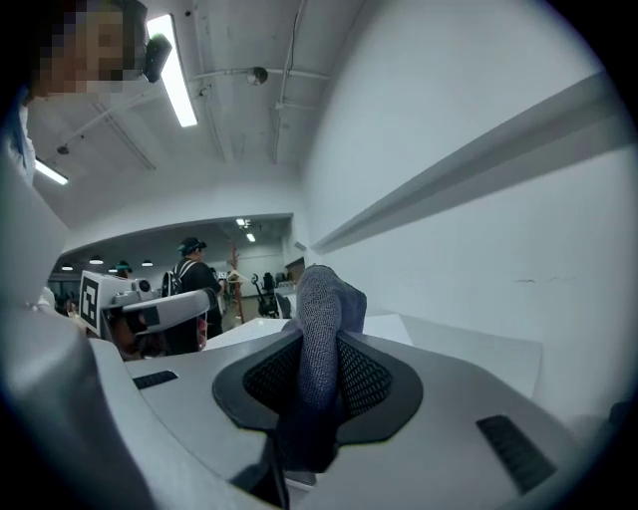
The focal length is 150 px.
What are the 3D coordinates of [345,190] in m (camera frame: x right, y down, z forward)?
(0.205, -0.556, 1.165)

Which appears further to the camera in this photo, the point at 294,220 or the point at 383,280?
the point at 294,220

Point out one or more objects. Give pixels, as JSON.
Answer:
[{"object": "strip light", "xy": [180, 75]}]

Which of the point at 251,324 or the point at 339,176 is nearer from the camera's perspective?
the point at 251,324

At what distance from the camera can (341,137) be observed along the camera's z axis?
1073mm

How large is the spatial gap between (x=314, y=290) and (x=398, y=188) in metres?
0.800

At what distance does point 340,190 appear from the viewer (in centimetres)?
124.8

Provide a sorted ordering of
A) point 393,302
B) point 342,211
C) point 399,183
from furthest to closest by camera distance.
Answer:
1. point 342,211
2. point 393,302
3. point 399,183

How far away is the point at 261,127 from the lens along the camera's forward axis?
1.775 metres

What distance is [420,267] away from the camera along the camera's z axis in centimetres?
76.8

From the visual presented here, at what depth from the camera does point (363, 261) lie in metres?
1.315

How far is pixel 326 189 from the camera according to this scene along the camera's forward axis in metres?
1.518

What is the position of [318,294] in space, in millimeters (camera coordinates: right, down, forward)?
(-1, 27, 108)

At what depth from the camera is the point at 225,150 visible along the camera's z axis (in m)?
1.961

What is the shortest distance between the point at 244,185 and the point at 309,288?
111.45 inches

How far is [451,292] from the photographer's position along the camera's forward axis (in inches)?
23.54

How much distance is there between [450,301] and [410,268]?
0.984 feet

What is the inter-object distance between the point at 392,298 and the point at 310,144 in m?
2.106
